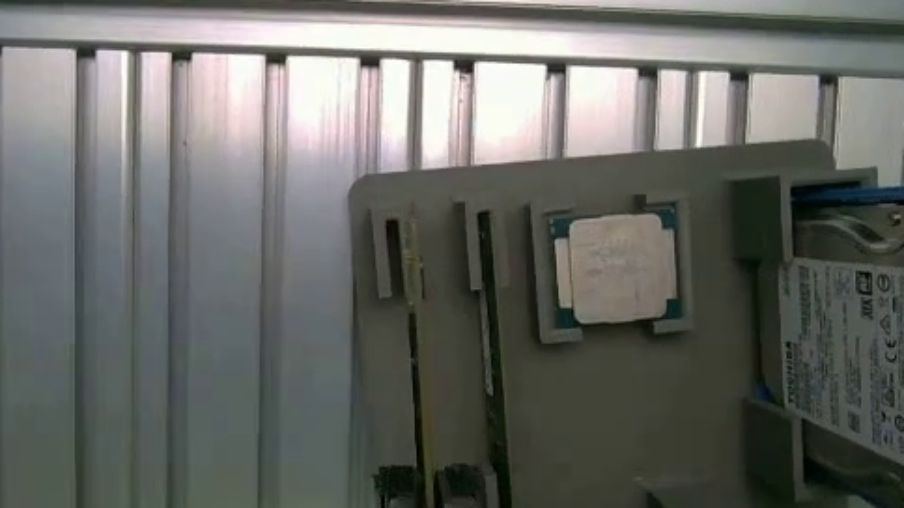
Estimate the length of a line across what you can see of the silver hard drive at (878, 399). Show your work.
Physical size ≈ 9.9 cm
Edge pixels: (878, 204), (878, 505)
Size in pixels = 505 − 204 = 301 px
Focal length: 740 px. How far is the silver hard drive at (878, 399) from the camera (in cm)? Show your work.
Distance from the camera = focal length × physical size ÷ size in pixels = 740 × 9.9 ÷ 301 = 24.3 cm
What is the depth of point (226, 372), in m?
0.316
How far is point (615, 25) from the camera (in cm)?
31.4
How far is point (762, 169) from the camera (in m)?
0.311
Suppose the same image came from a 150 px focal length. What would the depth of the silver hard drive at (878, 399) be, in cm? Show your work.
Distance from the camera = focal length × physical size ÷ size in pixels = 150 × 9.9 ÷ 301 = 4.9 cm
